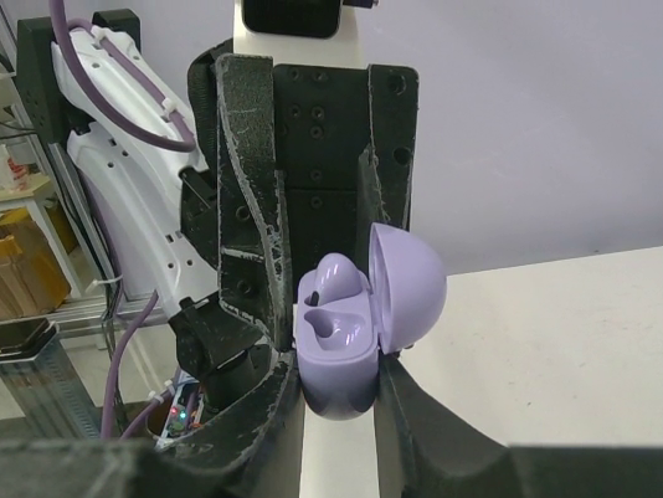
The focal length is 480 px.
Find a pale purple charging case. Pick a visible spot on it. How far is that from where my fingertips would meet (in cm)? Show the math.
Where the fingertips would meet: at (341, 358), depth ≈ 14.9 cm
Pale purple charging case: at (361, 317), depth ≈ 12.2 cm
Ahead = object depth − fingertip depth = 12.2 − 14.9 = -2.7 cm
Right of the fingertips ≈ 0.6 cm
Down from the fingertips ≈ -1.4 cm
Straight-line distance = √(ahead² + right² + down²) = √((-2.7)² + 0.6² + (-1.4)²) = 3.1 cm
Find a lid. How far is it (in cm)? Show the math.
Position in the image: (406, 270)
Edge pixels: (402, 229), (414, 342)
Size in the image = √((414 − 402)² + (342 − 229)²) = 114 px
Physical size ≈ 2.9 cm
Distance = focal length × physical size ÷ size in the image = 480 × 2.9 ÷ 114 = 12.2 cm
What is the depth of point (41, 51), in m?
0.382
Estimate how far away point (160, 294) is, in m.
0.478
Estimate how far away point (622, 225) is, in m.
0.815
